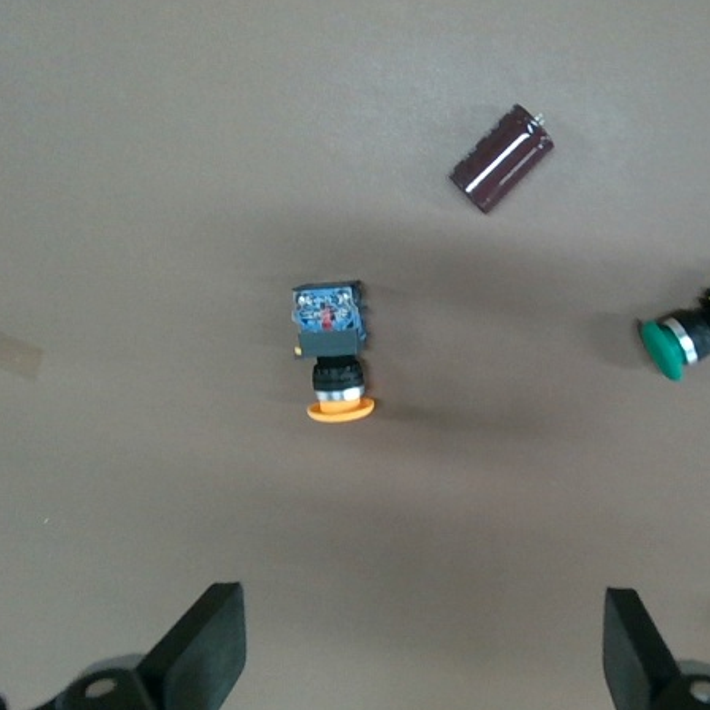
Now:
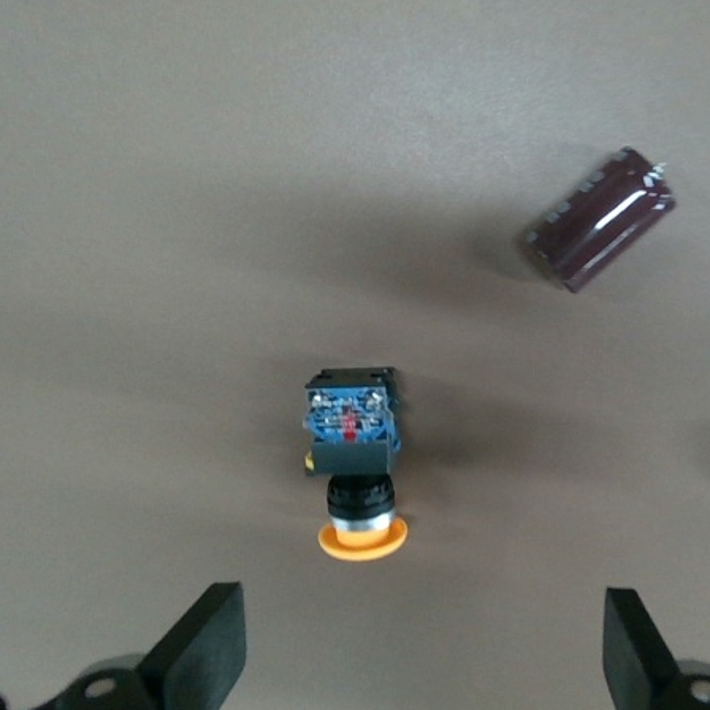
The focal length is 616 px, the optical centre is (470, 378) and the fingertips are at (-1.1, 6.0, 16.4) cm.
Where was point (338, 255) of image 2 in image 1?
[313, 195]
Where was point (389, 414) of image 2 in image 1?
[355, 308]
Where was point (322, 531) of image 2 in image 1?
[310, 407]
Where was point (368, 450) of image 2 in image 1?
[340, 337]
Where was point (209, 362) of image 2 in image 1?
[220, 281]
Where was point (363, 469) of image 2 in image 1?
[338, 351]
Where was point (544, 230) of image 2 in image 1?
[459, 167]
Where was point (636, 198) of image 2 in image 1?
[522, 140]
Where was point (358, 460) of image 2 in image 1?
[334, 344]
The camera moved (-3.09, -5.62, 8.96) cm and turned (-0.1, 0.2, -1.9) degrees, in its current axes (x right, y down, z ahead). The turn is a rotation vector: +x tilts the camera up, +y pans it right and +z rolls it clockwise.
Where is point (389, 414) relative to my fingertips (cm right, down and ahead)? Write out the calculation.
Same point in image 1: (355, 308)
Lens distortion: small
Corrected for the turn = (355, 308) rotated by (0.1, -0.2, 1.9) degrees = (355, 303)
Parallax in y = 303 − 414 = -111 px
Pixels from centre = 303 − 378 = -75 px
Depth = (focal length × move down − pixels from centre × move ahead) ÷ parallax = (616 × (-5.62) − (-75) × 8.96) ÷ (-111) = (-3461.92 − (-672)) ÷ (-111) = -2789.92 ÷ (-111) = 25.1 cm
Right of the camera = (x − centre x) × depth ÷ focal length = (389 − 470) × 25.1 ÷ 616 = -3.3 cm
Down from the camera = (y − centre y) × depth ÷ focal length = (414 − 378) × 25.1 ÷ 616 = 1.5 cm
Offset = (right, down, depth) − fingertips = (-3.3, 1.5, 25.1) − (-1.1, 6.0, 16.4) = (-2.2, -4.5, 8.7) cm
Between the fingers? no
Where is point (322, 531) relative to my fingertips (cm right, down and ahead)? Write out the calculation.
Same point in image 1: (310, 407)
Lens distortion: small
Corrected for the turn = (310, 407) rotated by (0.1, -0.2, 1.9) degrees = (307, 401)
Parallax in y = 401 − 531 = -130 px
Pixels from centre = 401 − 378 = 23 px
Depth = (focal length × move down − pixels from centre × move ahead) ÷ parallax = (616 × (-5.62) − 23 × 8.96) ÷ (-130) = (-3461.92 − 206.08) ÷ (-130) = -3668 ÷ (-130) = 28.2 cm
Right of the camera = (x − centre x) × depth ÷ focal length = (322 − 470) × 28.2 ÷ 616 = -6.8 cm
Down from the camera = (y − centre y) × depth ÷ focal length = (531 − 378) × 28.2 ÷ 616 = 7.0 cm
Offset = (right, down, depth) − fingertips = (-6.8, 7.0, 28.2) − (-1.1, 6.0, 16.4) = (-5.7, 1.0, 11.8) cm
Between the fingers? no
